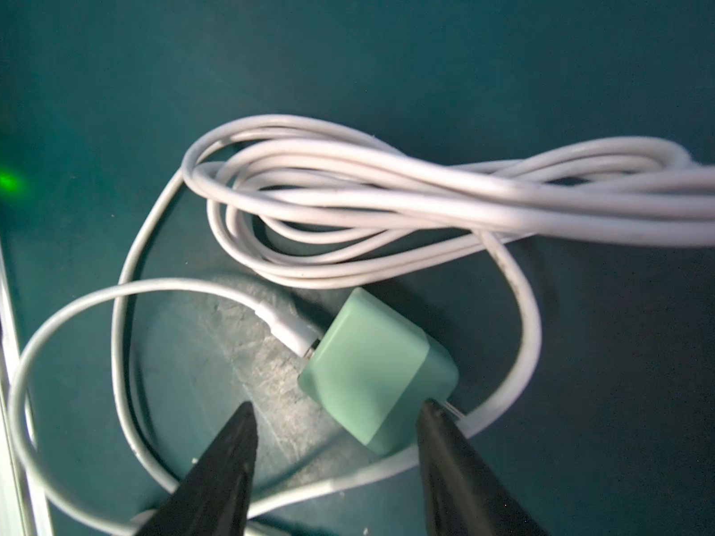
nearest pick (the green adapter @ (x=371, y=370), point (x=299, y=508)) = green adapter @ (x=371, y=370)
nearest pick (point (x=574, y=395), point (x=246, y=421)) = point (x=246, y=421)
nearest pick (point (x=70, y=374), point (x=576, y=365)) = point (x=576, y=365)
